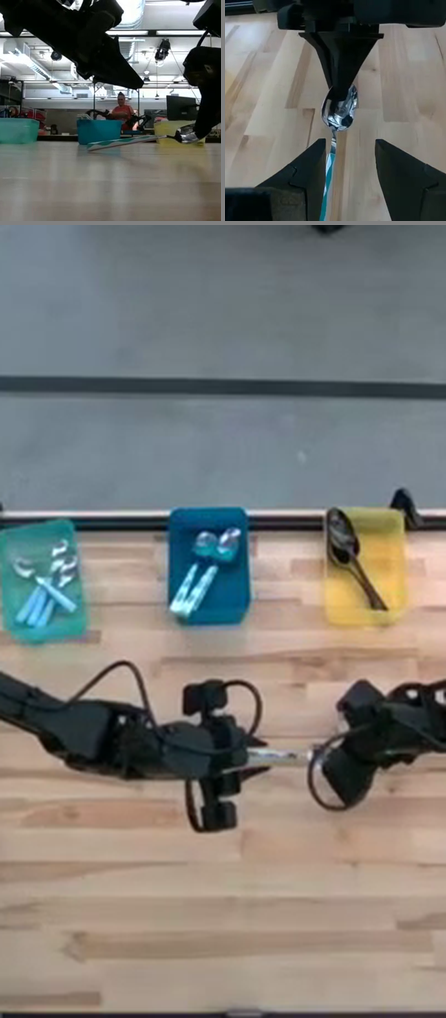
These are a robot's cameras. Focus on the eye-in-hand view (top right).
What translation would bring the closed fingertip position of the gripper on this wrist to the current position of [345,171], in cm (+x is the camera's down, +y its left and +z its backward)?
(4.4, -0.2, -9.9)

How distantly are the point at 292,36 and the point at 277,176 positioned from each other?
0.363 meters

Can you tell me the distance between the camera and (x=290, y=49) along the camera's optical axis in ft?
1.164

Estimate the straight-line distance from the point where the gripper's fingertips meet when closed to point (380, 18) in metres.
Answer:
0.080

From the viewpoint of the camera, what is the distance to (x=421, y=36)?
33.8cm

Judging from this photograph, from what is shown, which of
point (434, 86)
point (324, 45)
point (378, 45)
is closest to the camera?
point (324, 45)

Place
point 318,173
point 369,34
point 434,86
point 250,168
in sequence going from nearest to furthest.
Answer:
point 318,173 < point 369,34 < point 250,168 < point 434,86

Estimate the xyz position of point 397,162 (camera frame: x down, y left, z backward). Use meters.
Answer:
(0.020, -0.024, -0.077)

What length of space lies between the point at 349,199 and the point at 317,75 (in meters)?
0.184

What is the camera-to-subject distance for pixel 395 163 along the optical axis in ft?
0.257

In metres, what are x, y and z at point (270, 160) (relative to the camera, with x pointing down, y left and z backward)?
(0.057, 0.075, -0.225)

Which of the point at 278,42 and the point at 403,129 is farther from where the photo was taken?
the point at 278,42

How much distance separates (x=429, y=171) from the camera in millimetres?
69

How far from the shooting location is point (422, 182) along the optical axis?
0.062 m

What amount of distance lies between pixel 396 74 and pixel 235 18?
1.281 ft

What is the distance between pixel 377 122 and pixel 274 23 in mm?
324

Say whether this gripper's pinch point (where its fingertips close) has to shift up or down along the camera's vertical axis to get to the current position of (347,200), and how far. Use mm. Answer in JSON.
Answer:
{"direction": "down", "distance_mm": 67}

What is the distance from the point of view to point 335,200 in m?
0.192

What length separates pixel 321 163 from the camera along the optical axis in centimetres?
8.1

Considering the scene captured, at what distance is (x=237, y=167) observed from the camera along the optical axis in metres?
0.223

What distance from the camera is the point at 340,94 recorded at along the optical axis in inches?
8.33

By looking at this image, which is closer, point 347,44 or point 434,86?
point 347,44

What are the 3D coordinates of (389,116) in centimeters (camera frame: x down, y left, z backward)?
(0.8, -6.6, -24.5)

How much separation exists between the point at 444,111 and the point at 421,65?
3.44 inches

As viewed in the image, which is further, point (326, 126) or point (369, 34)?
point (326, 126)

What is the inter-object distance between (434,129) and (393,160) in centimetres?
17.3

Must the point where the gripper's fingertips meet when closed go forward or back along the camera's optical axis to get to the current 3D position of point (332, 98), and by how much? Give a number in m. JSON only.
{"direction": "forward", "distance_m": 0.103}
